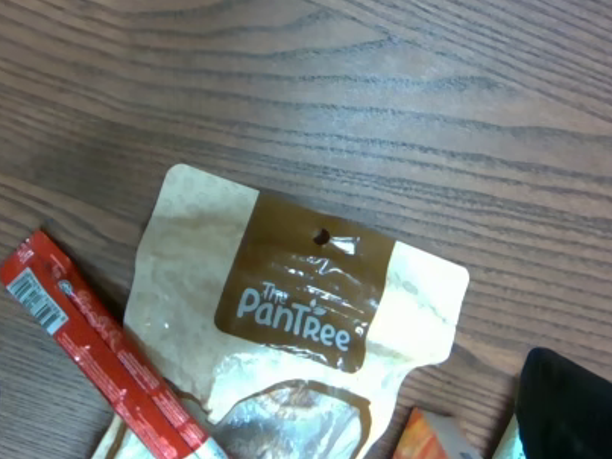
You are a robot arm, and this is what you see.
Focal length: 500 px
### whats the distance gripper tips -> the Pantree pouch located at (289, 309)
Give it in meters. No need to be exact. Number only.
0.13

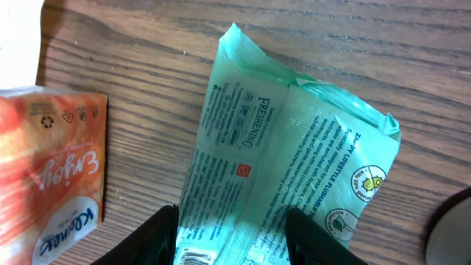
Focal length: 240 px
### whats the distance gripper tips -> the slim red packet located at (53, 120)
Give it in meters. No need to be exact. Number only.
0.08

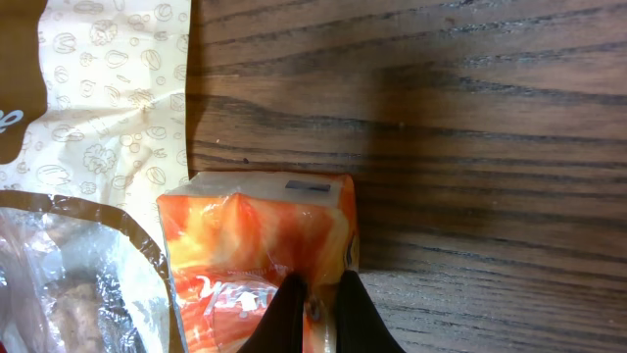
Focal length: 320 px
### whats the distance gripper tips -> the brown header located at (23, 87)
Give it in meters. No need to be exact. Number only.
0.11

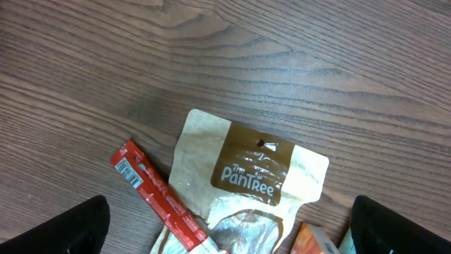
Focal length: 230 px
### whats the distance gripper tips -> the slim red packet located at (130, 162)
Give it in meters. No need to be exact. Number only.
0.17

